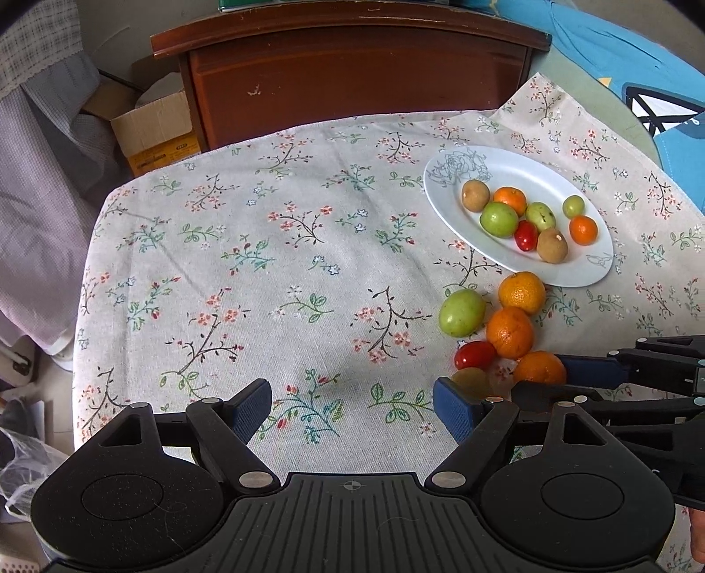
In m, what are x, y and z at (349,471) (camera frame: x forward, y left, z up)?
(0.158, 0.002, -0.088)

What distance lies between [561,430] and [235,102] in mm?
379

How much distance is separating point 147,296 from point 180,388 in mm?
85

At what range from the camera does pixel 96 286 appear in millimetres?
217

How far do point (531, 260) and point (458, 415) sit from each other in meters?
0.18

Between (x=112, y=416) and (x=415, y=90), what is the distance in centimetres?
44.9

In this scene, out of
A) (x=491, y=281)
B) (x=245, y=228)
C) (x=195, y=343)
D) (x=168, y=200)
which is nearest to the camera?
(x=195, y=343)

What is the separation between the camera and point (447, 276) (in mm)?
234

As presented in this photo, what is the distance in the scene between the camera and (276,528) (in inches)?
1.84

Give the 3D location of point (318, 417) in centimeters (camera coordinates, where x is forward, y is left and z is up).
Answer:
(17.4, 1.9, -6.2)

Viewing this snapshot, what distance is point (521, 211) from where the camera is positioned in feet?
0.84

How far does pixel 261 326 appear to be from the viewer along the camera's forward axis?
0.21m

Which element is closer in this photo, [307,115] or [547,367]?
[547,367]

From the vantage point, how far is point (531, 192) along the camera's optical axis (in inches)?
11.77

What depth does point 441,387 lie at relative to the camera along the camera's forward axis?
0.13 meters

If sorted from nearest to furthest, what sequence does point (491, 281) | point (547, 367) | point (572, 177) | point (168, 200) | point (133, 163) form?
point (547, 367) < point (491, 281) < point (168, 200) < point (572, 177) < point (133, 163)

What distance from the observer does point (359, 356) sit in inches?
7.81

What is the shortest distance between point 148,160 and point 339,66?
1.073 ft

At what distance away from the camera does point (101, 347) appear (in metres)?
0.19

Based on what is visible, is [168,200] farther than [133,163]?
No

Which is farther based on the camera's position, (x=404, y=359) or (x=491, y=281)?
(x=491, y=281)

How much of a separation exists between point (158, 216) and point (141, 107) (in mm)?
235

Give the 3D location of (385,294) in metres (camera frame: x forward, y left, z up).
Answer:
(0.223, -0.022, 0.007)
